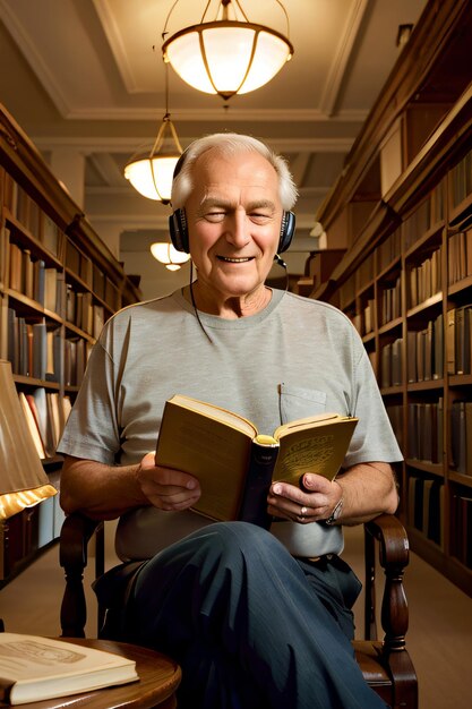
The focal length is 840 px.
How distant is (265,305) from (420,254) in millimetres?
3450

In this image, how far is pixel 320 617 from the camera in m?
1.17

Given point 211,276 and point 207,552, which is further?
point 211,276

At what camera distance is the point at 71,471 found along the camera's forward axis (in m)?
1.69

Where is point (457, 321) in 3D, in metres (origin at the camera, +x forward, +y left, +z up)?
(3.96, -1.05, 0.16)

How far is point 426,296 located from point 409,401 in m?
0.84

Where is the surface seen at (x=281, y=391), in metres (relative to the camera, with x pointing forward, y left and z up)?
(1.72, -0.09, -0.08)

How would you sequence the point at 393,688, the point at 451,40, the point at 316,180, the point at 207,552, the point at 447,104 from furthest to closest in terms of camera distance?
the point at 316,180, the point at 447,104, the point at 451,40, the point at 393,688, the point at 207,552

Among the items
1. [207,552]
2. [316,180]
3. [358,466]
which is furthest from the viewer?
[316,180]

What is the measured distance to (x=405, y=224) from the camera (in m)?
5.23

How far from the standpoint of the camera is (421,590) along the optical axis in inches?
154

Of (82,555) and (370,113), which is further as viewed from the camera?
(370,113)

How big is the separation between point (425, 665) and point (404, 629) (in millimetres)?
1441

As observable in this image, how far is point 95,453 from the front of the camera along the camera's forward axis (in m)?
1.74

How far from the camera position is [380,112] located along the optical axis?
6043mm

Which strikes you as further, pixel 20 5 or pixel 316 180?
pixel 316 180

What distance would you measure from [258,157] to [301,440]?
737 millimetres

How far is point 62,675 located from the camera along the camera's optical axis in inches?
36.9

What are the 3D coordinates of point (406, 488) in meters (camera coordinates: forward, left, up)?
(5.22, -1.07, -0.84)

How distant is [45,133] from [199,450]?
6.89 meters

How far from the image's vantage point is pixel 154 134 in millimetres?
7590

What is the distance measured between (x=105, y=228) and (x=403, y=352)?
6967 mm

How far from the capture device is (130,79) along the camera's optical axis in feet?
21.7
